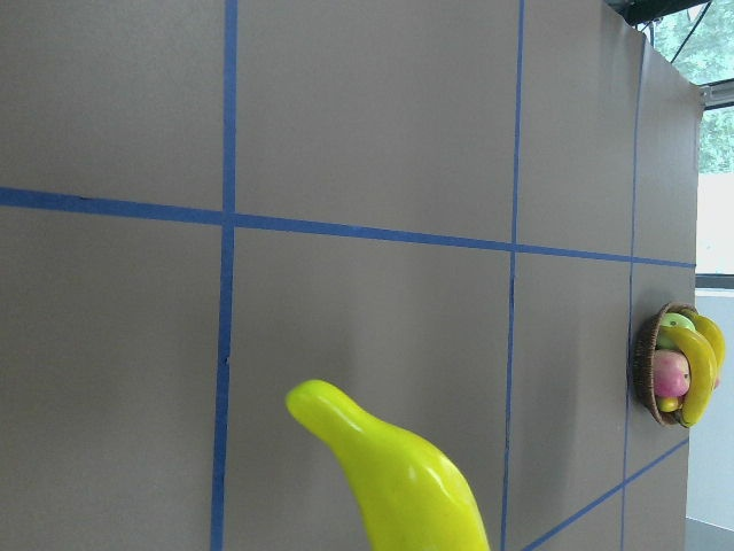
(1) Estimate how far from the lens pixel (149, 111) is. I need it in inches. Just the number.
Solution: 13.5
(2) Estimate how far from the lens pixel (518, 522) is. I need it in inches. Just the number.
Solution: 27.0
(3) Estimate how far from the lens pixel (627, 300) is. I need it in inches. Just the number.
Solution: 36.5
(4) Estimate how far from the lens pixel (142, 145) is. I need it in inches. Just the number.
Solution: 13.4
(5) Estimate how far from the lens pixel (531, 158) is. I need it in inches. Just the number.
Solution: 26.9
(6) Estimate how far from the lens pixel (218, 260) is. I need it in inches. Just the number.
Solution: 14.9
